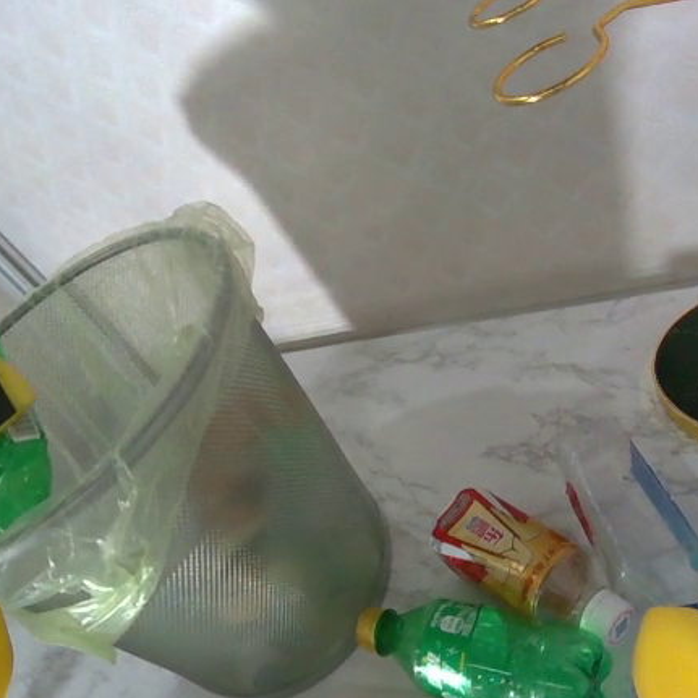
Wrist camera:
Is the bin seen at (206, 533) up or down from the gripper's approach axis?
Down
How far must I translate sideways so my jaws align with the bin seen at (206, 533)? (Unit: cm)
Left by 6.4 centimeters
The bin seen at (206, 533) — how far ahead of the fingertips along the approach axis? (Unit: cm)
~21.3 centimeters
